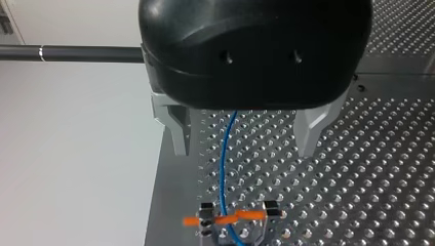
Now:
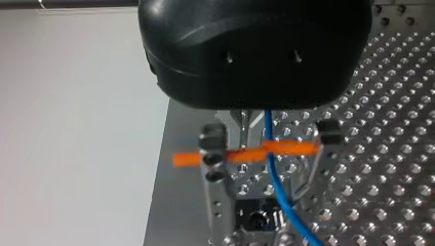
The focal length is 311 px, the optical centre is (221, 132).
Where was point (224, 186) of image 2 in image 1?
[212, 238]
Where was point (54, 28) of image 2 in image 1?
[55, 81]
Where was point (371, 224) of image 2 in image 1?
out of view
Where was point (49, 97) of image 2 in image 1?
[52, 147]
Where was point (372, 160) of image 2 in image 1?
[328, 207]
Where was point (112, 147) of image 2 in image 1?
[109, 193]
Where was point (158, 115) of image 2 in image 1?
[150, 165]
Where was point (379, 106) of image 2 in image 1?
[334, 161]
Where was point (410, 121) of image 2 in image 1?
[359, 174]
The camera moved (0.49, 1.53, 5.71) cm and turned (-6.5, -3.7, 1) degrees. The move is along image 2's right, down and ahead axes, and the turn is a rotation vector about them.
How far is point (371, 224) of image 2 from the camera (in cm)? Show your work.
Match in image 1: out of view, so can't triangulate
Depth: about 22.7 cm
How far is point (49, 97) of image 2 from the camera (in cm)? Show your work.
Match in image 1: (52, 147)
Lens distortion: small
Corrected for the turn = (52, 147) rotated by (6.5, 3.7, -1) degrees = (77, 114)
Parallax in x = 77 - 49 = 28 px
Pixels from centre = 77 - 221 = -144 px
Depth = (focal length * move right - pixels from centre * move ahead) / parallax = (311 * 0.49 - (-144) * 5.71) / 28 = (152.39 - (-822.24)) / 28 = 974.63 / 28 = 34.8 cm
